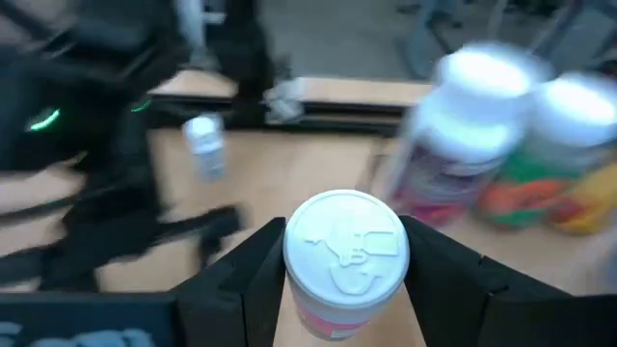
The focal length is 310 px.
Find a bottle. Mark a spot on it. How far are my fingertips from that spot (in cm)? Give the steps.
Where the fingertips would meet: pixel (340, 228), depth ≈ 10.9 cm
Bottle: pixel (464, 126), depth ≈ 18.5 cm
Ahead = object depth − fingertip depth = 18.5 − 10.9 = 7.6 cm
Right of the fingertips ≈ 8.1 cm
Down from the fingertips ≈ -4.7 cm
Straight-line distance = √(ahead² + right² + down²) = √(7.6² + 8.1² + (-4.7)²) = 12.1 cm
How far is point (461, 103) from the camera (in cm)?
18.2
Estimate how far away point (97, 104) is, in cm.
20.3
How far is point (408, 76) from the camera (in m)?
2.220
